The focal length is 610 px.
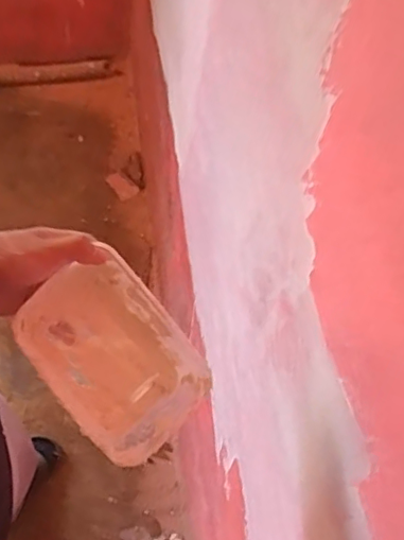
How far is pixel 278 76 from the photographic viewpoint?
26.19 inches

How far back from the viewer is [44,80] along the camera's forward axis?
7.780 feet

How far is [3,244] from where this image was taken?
498 millimetres

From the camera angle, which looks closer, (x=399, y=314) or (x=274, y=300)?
(x=399, y=314)

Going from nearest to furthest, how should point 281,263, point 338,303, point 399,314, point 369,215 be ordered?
point 399,314 → point 369,215 → point 338,303 → point 281,263

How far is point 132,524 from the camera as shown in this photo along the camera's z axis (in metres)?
1.440

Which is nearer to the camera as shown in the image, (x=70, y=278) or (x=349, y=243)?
(x=349, y=243)

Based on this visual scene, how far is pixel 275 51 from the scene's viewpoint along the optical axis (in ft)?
2.205

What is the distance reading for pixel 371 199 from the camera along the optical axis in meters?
0.439

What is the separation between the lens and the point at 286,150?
62.3cm

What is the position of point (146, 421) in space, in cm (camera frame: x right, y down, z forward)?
(-5.4, 14.8, 57.6)

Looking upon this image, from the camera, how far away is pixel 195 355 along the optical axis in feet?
1.906

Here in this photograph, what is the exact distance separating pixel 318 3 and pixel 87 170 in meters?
1.729

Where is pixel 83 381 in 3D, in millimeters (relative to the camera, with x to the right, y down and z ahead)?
(-113, 106, 563)

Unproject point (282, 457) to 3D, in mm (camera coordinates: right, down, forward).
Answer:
(85, 202, 650)

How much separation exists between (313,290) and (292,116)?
0.178 metres

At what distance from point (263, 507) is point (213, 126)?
557mm

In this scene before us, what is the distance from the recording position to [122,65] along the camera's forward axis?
8.048 ft

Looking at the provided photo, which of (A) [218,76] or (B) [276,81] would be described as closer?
(B) [276,81]

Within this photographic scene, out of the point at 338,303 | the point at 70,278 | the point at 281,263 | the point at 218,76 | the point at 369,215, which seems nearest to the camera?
the point at 369,215

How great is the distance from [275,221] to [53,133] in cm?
175.7

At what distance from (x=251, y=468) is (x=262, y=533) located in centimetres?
8.1

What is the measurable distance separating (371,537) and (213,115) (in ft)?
2.225
